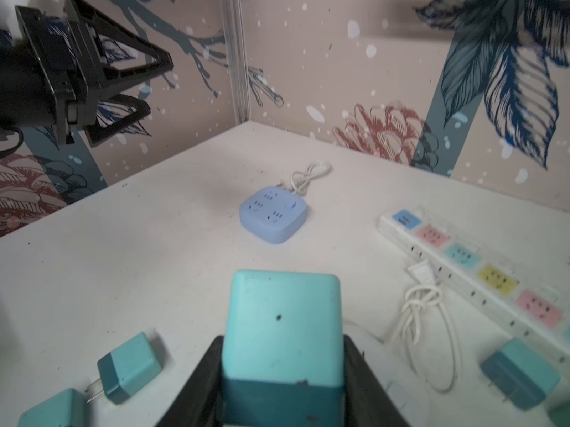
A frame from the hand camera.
[request] Distance of the spot at pixel column 414, row 256 from the lens? Tell me briefly.
[reply] Somewhere near 35.6 centimeters.
[request] Which is farther from the spot the photo was taken from, the spot at pixel column 304, row 70 or the spot at pixel column 502, row 405? Tell me briefly.
[reply] It's the spot at pixel column 304, row 70.
[request] Camera-to-spot at pixel column 455, row 332 range? Tell me briefly.
[reply] Close to 27.8 centimeters.
[request] I'd like the distance from the camera to the spot at pixel column 228, row 192. Tell me briefly.
[reply] Around 49.1 centimeters.
[request] Is the camera closer to the spot at pixel column 82, row 243 than to the spot at pixel column 27, row 414? Answer yes or no.
[reply] no
